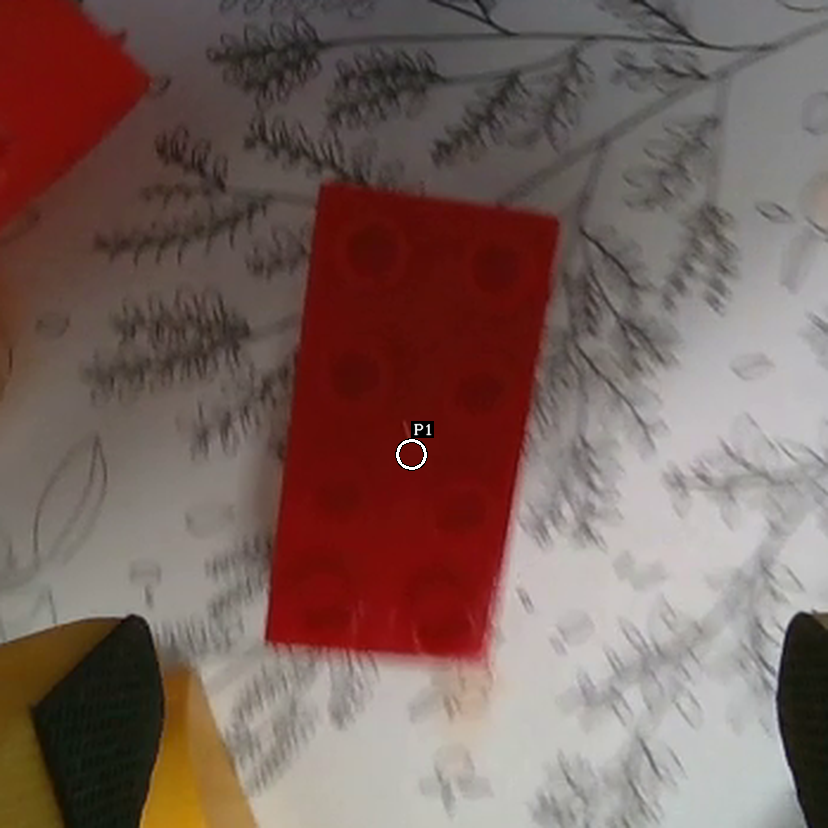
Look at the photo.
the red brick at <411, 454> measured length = 6.2 centimetres
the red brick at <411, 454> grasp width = 3.1 centimetres
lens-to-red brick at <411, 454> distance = 12.2 centimetres
